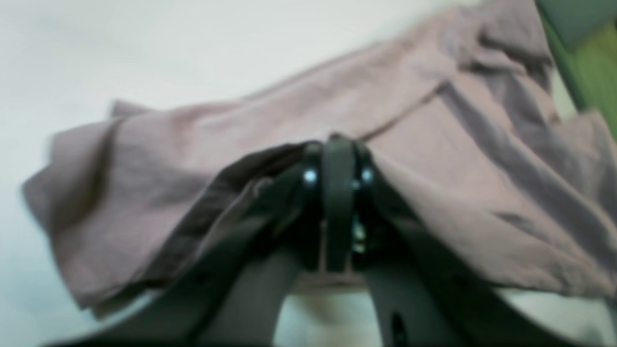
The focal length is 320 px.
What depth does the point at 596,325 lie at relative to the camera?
0.282 metres

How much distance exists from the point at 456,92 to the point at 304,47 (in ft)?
0.486

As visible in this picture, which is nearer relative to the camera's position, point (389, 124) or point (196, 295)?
point (196, 295)

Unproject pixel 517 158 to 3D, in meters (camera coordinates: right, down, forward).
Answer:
(0.191, -0.014, 0.275)

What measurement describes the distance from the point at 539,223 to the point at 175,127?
1.007ft

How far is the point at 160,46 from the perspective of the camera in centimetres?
24.2

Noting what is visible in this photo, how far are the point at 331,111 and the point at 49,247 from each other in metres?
0.199

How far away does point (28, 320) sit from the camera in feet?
0.539

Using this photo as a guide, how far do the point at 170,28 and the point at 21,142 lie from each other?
125 mm

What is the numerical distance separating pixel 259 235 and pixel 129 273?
5.29 inches

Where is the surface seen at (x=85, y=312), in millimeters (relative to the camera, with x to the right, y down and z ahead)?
(-118, 74, 172)

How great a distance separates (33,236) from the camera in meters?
0.177

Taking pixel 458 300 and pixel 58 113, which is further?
pixel 58 113

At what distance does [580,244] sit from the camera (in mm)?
285

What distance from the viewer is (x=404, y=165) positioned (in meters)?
0.247

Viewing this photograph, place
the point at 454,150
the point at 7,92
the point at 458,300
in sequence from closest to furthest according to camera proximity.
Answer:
the point at 458,300 < the point at 7,92 < the point at 454,150

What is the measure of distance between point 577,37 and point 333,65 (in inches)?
19.11

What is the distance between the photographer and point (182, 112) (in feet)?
0.696

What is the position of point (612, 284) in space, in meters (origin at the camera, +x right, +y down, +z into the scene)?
(0.306, 0.112, 0.290)

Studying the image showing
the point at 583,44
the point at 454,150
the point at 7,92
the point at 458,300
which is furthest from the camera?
the point at 583,44

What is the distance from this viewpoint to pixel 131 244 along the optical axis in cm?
17.8

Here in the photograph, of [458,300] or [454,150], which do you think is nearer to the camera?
[458,300]

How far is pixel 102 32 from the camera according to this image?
0.231m
